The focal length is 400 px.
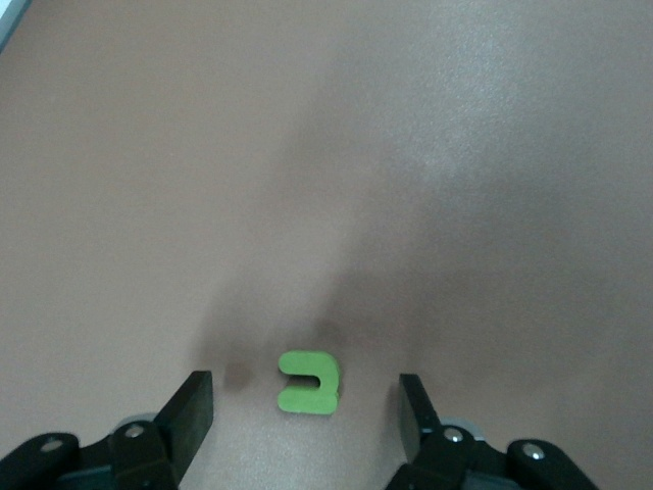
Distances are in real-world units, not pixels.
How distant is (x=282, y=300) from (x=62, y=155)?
0.13 m

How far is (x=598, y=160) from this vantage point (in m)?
0.16

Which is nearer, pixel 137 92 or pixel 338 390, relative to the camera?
pixel 338 390

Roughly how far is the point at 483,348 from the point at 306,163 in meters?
0.11

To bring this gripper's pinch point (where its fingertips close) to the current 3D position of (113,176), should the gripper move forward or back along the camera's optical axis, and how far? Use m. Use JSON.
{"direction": "forward", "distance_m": 0.021}

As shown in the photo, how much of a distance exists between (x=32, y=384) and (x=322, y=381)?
0.13 metres

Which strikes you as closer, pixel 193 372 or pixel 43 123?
pixel 193 372

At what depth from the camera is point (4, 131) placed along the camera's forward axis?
195 mm

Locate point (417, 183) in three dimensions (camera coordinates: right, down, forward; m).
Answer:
(0.038, -0.028, 0.170)

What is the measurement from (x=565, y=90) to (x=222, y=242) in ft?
0.53

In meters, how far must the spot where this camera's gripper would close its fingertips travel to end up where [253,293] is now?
0.05

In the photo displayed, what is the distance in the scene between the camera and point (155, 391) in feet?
0.56

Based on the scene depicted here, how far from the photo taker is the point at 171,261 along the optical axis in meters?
0.18

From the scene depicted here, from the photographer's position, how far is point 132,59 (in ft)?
0.63

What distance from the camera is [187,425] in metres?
0.13

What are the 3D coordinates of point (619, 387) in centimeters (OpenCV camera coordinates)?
(11.3, 5.4, 15.3)

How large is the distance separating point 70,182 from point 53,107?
0.04 meters

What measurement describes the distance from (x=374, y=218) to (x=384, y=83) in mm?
62

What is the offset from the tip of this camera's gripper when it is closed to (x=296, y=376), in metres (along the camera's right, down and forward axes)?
(-0.004, -0.009, 0.001)

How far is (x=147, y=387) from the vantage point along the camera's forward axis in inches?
6.74

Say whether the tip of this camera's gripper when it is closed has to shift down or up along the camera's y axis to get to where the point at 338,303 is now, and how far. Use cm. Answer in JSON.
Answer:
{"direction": "up", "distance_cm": 3.9}

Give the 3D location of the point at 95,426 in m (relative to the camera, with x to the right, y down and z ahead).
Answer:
(-0.103, 0.077, 0.172)

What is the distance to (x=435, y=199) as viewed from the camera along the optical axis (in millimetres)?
168

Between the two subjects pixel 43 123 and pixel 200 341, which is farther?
pixel 43 123

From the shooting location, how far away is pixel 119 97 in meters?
0.19
